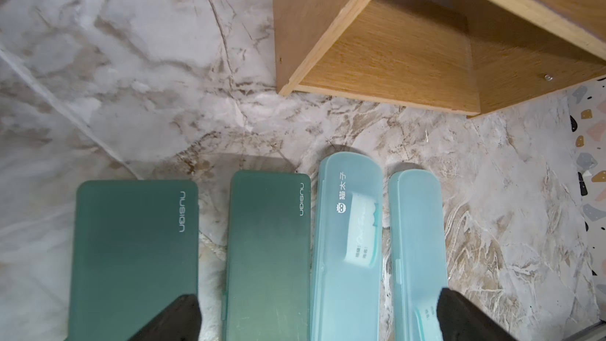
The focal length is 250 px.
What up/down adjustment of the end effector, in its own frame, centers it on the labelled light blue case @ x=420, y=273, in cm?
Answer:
Down by 14.3 centimeters.
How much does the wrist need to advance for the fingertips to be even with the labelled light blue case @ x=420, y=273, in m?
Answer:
0.138 meters.
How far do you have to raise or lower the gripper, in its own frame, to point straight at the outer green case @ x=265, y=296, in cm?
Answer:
Down by 8.7 centimeters.
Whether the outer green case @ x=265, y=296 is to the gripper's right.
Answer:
No.
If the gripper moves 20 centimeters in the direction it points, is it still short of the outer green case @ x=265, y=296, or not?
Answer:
No.
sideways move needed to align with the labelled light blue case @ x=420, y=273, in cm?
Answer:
Right by 11.5 centimeters.
